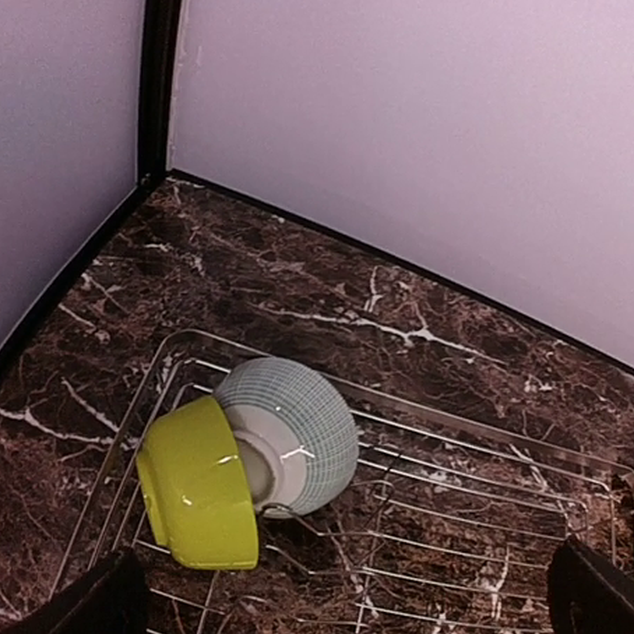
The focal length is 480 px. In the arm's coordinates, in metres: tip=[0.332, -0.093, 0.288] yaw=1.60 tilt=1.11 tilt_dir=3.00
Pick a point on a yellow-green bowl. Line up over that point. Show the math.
Yellow-green bowl: pixel (197, 495)
Going straight down, the gripper lands at: (227, 619)
Gap right in the picture ≈ -0.032 m
Gap up in the picture ≈ 0.059 m
Picture right, in the arm's axes = (cos(yaw), sin(yaw)) = (cos(1.60), sin(1.60)) = (-0.029, 1.000)
Picture up, in the arm's axes = (-sin(yaw), cos(yaw)) = (-1.000, -0.029)
Move = gap right × picture right + gap up × picture up = -0.032 × (-0.029, 1.000) + 0.059 × (-1.000, -0.029) = (-0.058, -0.034) m
New position = tip + move = (0.332, -0.093) + (-0.058, -0.034) = (0.274, -0.127) m
Distance to move = √((-0.058)² + (-0.034)²) = 0.067 m
Lined up before the move (within 0.02 m)? 0.067 ≥ 0.02, so no
